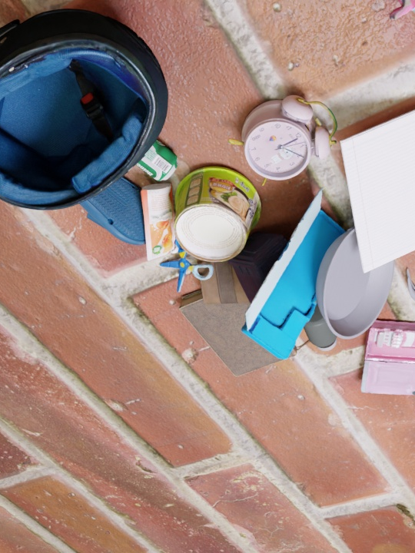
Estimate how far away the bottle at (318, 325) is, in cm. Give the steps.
Endpoints: (312, 316), (332, 349)
Real size ≈ 7.2 cm
Apparent size = √((332 − 312)² + (349 − 316)²) = 39 px
Focal length ≈ 710 px
Depth = focal length × real size ÷ apparent size = 710 × 7.2 ÷ 39 = 131.1 cm
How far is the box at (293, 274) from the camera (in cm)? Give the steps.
Endpoints: (333, 220), (260, 346)
Real size ≈ 23.6 cm
Apparent size = √((333 − 260)² + (346 − 220)²) = 146 px
Depth = focal length × real size ÷ apparent size = 710 × 23.6 ÷ 146 = 114.8 cm
